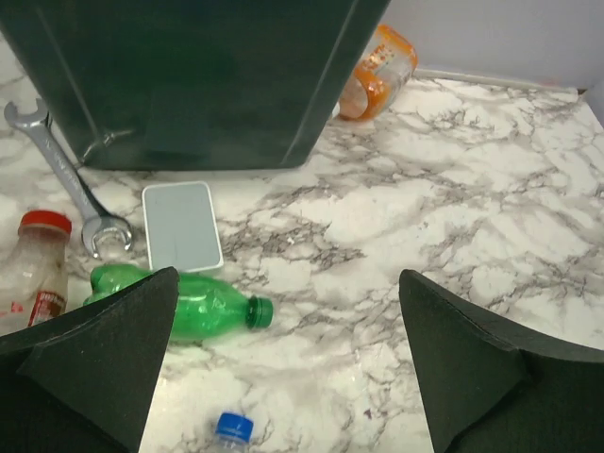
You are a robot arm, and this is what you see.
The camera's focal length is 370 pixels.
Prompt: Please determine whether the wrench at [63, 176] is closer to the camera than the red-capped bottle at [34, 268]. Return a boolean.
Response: false

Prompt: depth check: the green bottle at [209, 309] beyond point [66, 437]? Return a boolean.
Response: true

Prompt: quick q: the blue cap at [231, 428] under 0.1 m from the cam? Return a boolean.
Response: false

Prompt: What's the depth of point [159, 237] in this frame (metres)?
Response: 0.365 m

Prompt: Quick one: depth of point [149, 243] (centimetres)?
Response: 36.1 cm

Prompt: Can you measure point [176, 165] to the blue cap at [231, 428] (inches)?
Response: 10.8 in

